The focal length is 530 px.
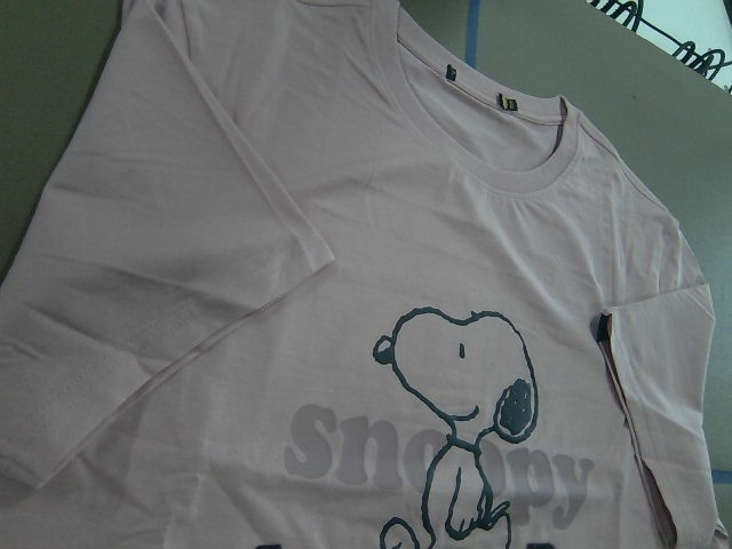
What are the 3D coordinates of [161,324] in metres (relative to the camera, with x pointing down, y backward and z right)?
(0.022, -0.246, -0.095)

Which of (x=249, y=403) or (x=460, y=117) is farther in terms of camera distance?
(x=460, y=117)

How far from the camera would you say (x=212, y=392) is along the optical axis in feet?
0.819

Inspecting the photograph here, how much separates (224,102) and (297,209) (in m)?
0.070

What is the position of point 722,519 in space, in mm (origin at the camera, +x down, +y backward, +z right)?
(188, -409, 276)

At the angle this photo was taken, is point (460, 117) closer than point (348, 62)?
No

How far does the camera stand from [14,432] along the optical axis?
21.0 centimetres

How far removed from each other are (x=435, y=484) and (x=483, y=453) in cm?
3.8

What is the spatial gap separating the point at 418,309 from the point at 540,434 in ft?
0.380

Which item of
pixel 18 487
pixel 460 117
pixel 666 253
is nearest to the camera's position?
pixel 18 487

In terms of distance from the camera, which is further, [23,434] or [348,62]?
[348,62]

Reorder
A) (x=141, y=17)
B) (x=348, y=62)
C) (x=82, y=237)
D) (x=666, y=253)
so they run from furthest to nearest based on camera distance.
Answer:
(x=666, y=253) → (x=348, y=62) → (x=141, y=17) → (x=82, y=237)

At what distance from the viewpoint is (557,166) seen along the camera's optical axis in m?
0.409

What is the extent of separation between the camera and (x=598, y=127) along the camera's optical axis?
0.450 meters

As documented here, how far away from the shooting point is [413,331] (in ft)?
1.024

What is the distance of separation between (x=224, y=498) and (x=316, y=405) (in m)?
0.061

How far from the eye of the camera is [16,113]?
23.9 cm

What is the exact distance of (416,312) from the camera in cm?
31.6

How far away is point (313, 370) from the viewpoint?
0.907ft

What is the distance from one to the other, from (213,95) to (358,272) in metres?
0.124

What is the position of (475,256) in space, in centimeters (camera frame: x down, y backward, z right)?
(-1.4, -34.8, 7.1)

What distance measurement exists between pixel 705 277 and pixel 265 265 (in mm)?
405

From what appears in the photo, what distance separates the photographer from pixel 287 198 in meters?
0.293
